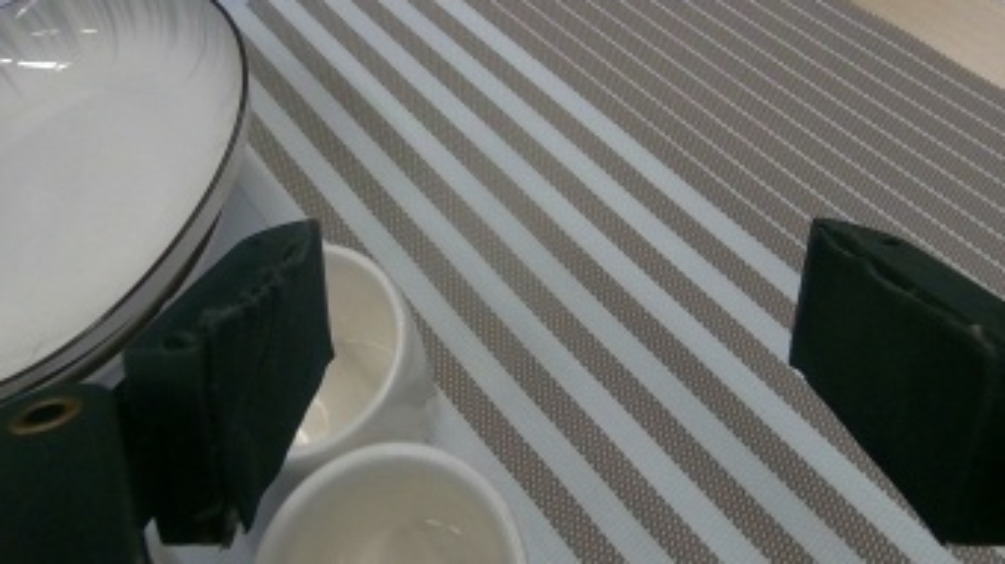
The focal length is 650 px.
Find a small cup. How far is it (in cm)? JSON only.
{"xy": [394, 506], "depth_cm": 16.9}
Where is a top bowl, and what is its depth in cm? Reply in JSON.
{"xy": [60, 122], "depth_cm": 29.0}
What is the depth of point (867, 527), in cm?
20.6
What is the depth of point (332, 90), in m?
0.315
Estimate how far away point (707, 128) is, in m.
0.294
